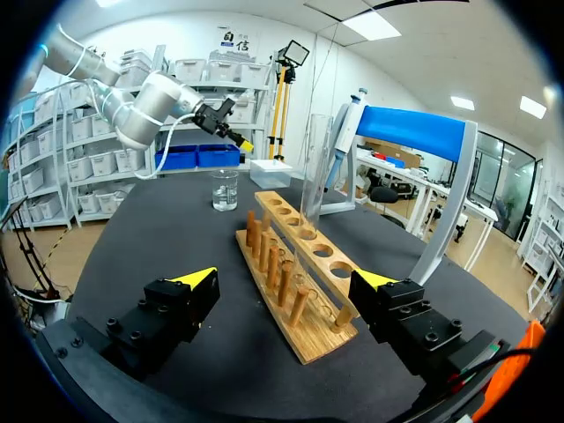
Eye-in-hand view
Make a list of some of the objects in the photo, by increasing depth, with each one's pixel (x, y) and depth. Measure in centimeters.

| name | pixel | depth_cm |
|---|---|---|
| wooden test tube rack | [311, 324] | 16.6 |
| glass beaker | [224, 181] | 38.5 |
| white storage bin | [267, 174] | 56.1 |
| white storage bin | [185, 70] | 116.7 |
| white storage bin | [218, 70] | 133.8 |
| black chair | [383, 195] | 143.0 |
| white storage bin | [251, 74] | 147.6 |
| blue plastic bin | [182, 157] | 148.5 |
| blue plastic bin | [209, 155] | 158.3 |
| cardboard box | [386, 148] | 280.4 |

